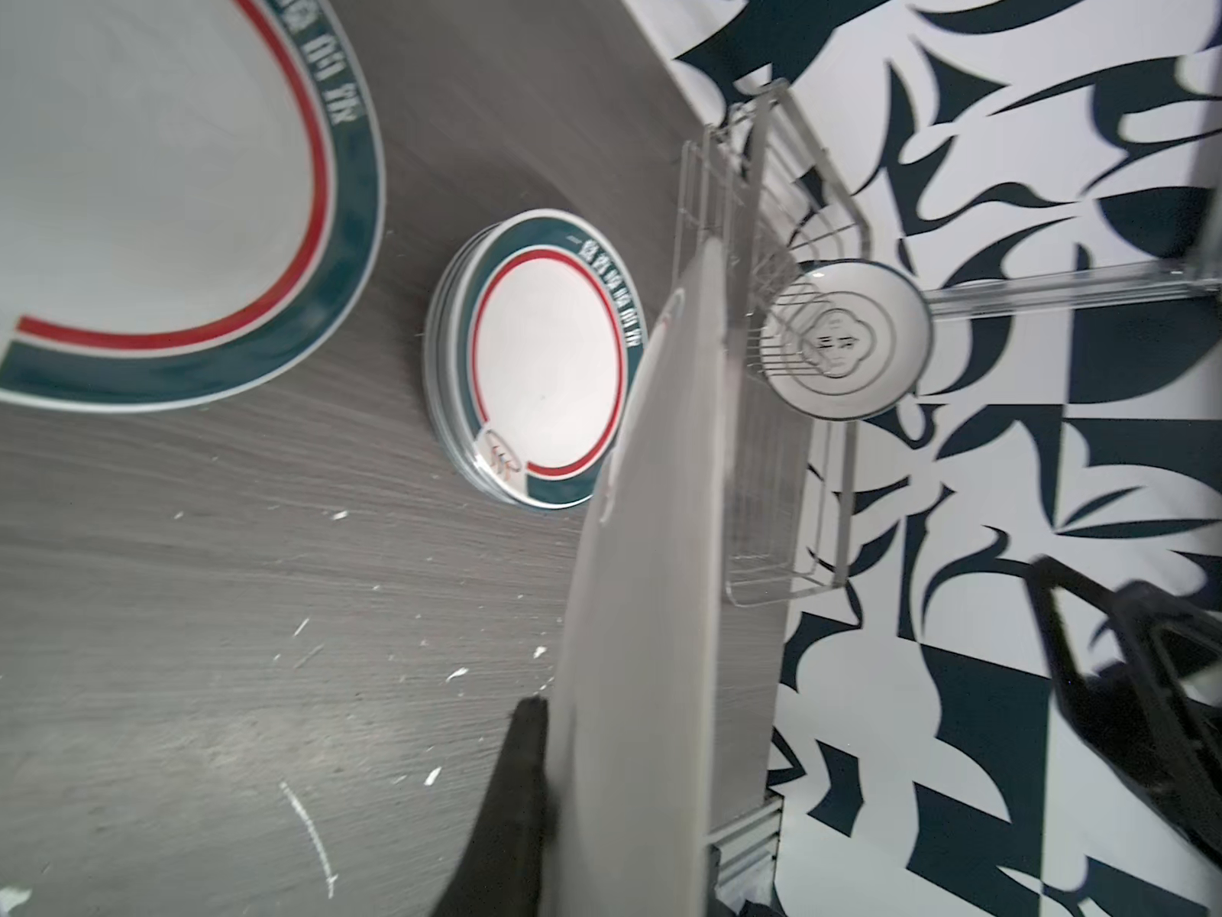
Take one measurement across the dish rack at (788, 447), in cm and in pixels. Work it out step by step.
True span ≈ 65.3 cm
Edge pixels: (745, 102), (826, 590)
Apparent span = √((826 − 745)² + (590 − 102)²) = 495 px
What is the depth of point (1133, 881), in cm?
53.7
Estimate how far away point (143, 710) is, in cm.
22.8
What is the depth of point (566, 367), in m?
0.365
